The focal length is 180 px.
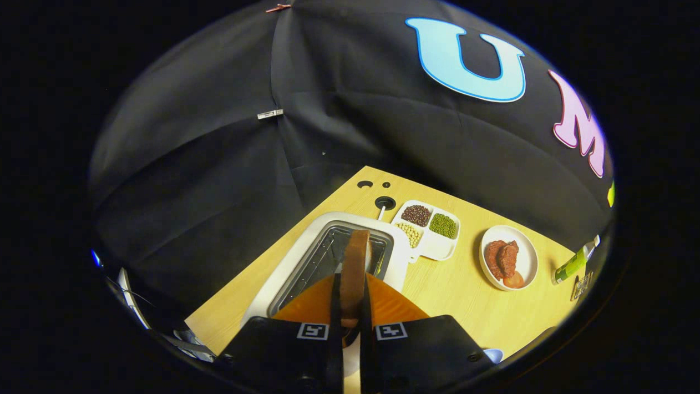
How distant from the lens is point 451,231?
372mm

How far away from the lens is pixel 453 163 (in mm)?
472

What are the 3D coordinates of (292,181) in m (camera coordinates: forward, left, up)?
(0.809, 0.265, 0.082)

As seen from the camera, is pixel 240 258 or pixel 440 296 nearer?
pixel 440 296

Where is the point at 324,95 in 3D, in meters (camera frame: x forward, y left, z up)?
(0.558, 0.092, 0.424)

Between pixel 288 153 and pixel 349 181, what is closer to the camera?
pixel 349 181

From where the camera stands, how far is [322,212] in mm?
454

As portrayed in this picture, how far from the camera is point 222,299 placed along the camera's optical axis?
241 millimetres

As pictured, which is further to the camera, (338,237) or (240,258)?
(240,258)

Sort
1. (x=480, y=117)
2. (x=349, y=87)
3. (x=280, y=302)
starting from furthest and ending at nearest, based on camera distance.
(x=349, y=87) > (x=480, y=117) > (x=280, y=302)

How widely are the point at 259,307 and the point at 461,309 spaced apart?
12.91 inches

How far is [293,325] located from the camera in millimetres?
62

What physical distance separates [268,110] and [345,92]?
0.311m

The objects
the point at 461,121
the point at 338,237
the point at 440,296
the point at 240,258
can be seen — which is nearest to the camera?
the point at 338,237

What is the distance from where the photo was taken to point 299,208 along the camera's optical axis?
0.878 meters

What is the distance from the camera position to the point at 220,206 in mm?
553

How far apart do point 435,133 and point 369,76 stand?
277 millimetres

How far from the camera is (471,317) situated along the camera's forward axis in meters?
0.201

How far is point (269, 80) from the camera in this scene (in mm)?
520

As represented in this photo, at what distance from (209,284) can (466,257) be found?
93.4 cm

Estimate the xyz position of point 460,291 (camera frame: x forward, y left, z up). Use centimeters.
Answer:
(25.6, -21.1, -20.4)

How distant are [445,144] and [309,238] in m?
0.470

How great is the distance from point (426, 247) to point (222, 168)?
0.681 meters
